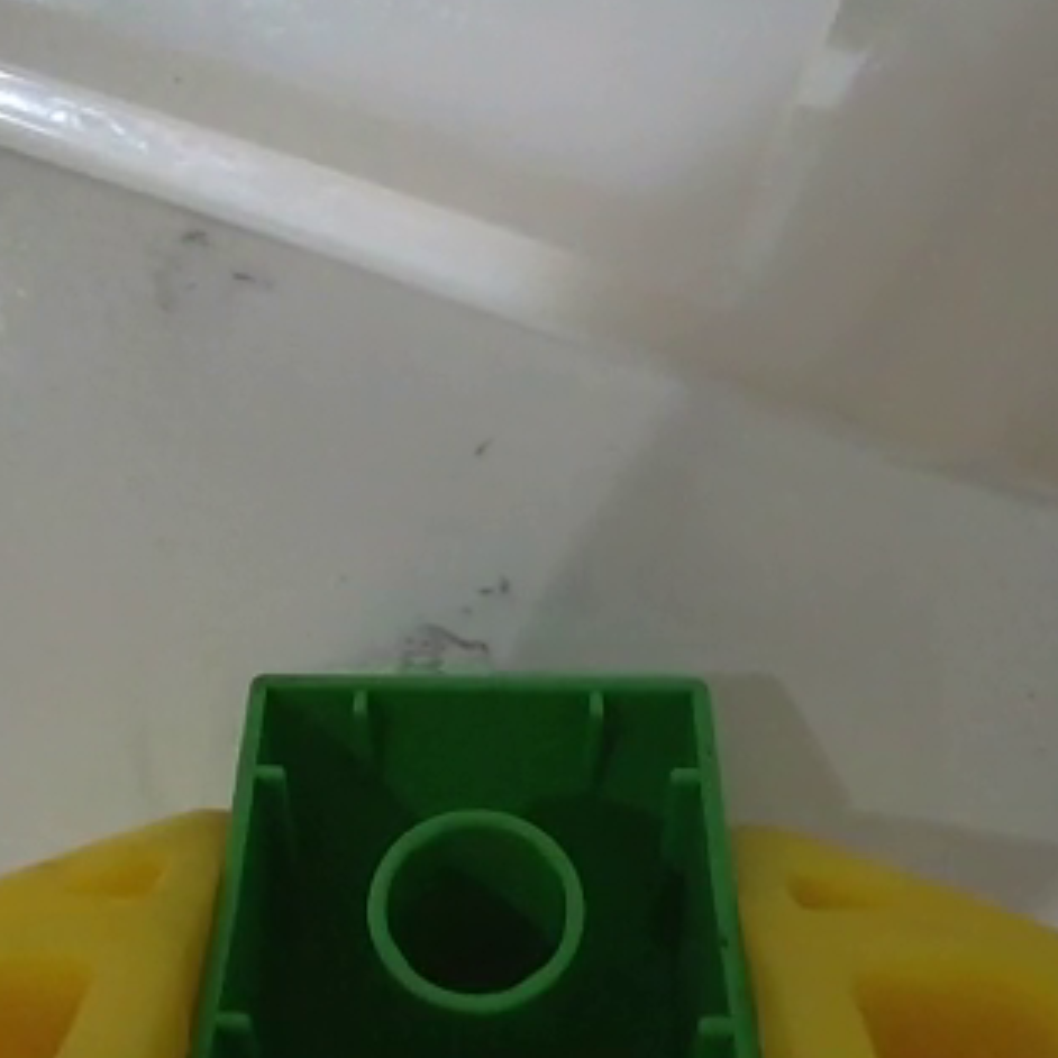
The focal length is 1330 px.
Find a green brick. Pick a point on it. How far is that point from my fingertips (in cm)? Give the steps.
Where the fingertips would meet: pixel (476, 897), depth ≈ 9.3 cm
Green brick: pixel (480, 961), depth ≈ 9.4 cm
Forward = object depth − fingertip depth = 9.4 − 9.3 = 0.1 cm
Right of the fingertips ≈ 0.0 cm
Down from the fingertips ≈ 0.5 cm
Total distance = √(forward² + right² + down²) = √(0.1² + 0.0² + 0.5²) = 0.5 cm
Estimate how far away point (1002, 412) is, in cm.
10.0
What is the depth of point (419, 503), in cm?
10.4
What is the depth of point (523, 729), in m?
0.092
